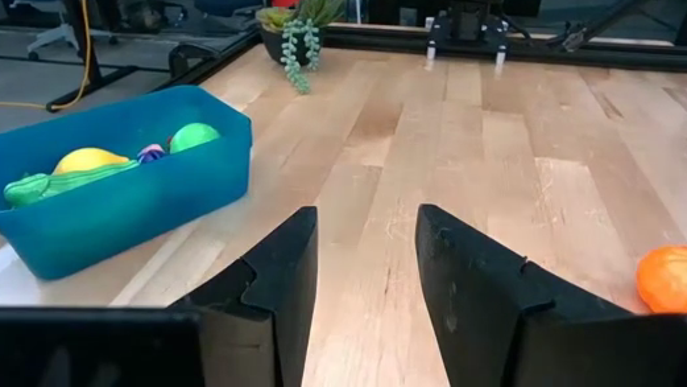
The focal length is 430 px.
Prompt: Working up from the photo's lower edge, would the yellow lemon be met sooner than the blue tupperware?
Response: no

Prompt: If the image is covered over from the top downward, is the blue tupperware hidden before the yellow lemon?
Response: no

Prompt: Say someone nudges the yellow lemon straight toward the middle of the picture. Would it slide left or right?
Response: right

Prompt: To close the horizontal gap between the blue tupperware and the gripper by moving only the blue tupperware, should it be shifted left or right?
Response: right

